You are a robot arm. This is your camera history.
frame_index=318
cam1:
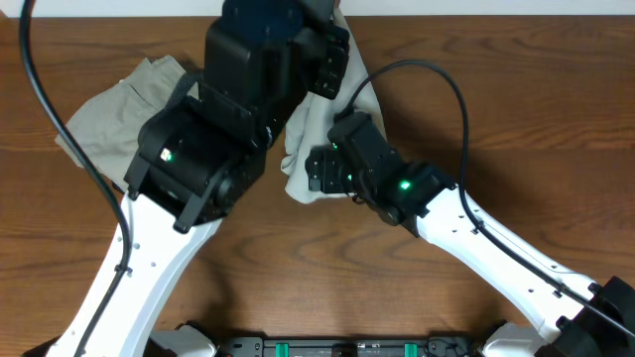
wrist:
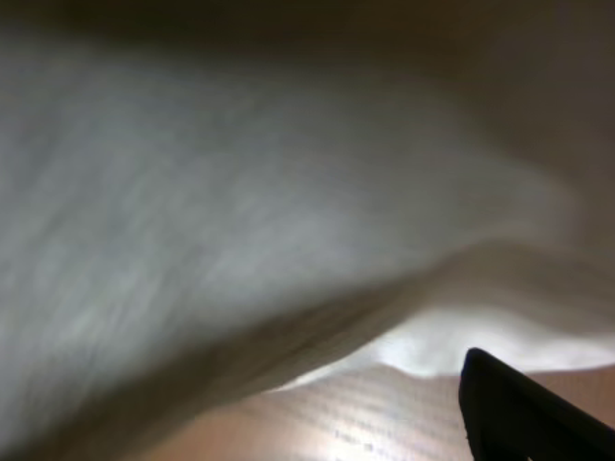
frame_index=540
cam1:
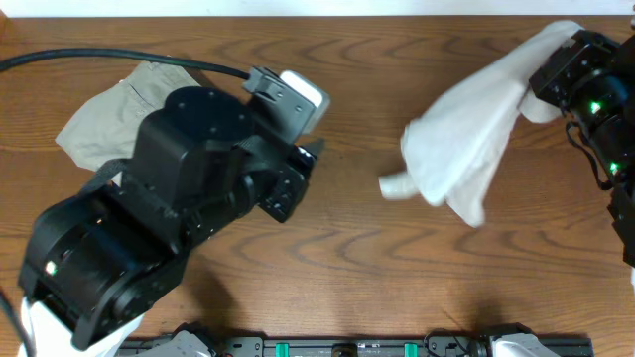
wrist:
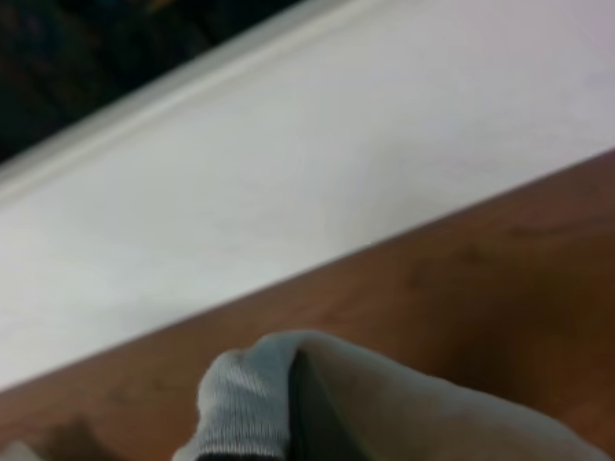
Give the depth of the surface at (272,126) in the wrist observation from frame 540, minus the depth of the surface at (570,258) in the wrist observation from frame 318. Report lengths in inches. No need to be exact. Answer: 13 in
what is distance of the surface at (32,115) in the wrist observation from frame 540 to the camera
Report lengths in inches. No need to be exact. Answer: Around 66 in
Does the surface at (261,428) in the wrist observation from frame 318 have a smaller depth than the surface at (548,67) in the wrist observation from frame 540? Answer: Yes
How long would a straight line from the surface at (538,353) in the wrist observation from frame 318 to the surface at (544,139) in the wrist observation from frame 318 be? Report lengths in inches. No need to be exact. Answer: Around 4 in
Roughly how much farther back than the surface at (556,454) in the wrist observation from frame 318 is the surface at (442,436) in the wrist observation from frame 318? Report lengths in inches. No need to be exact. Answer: Around 7 in
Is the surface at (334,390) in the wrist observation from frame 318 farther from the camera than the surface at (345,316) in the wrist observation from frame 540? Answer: No
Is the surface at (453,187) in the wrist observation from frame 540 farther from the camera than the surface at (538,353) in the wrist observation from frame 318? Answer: Yes
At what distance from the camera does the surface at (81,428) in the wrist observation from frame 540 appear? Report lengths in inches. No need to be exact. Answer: Around 29 in
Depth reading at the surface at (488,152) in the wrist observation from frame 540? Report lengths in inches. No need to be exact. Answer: Around 25 in
